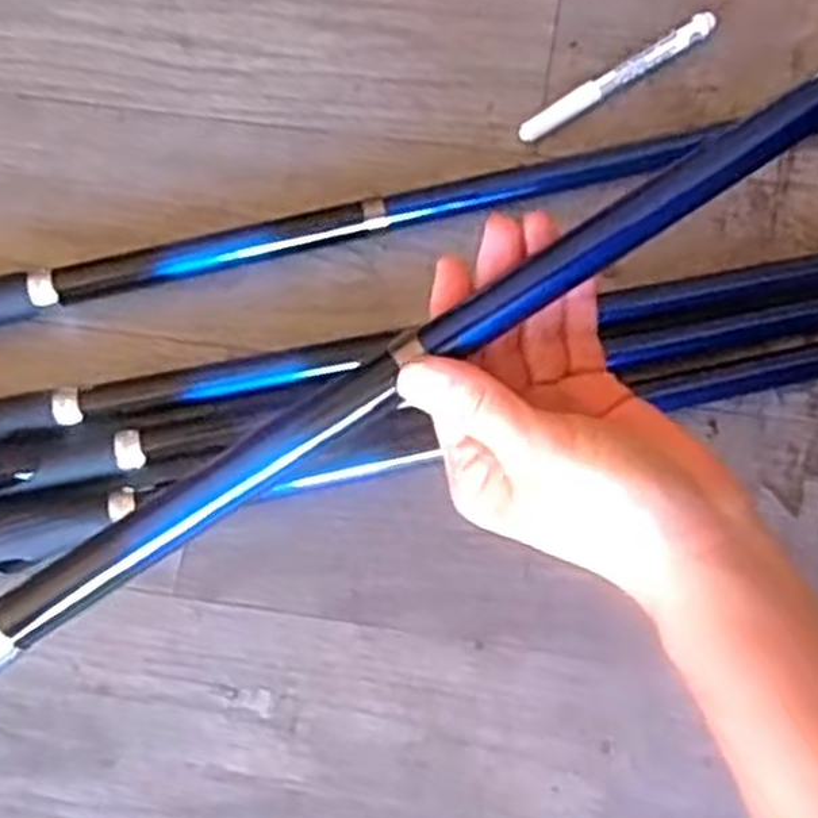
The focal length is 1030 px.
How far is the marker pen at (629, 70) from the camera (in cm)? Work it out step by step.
Edge pixels: (519, 138), (717, 17)
True size across the view ≈ 12.3 cm
Apparent size = √((717 - 519)² + (138 - 17)²) = 232 px
Depth = focal length × true size / apparent size = 1030 × 12.3 / 232 = 54.6 cm
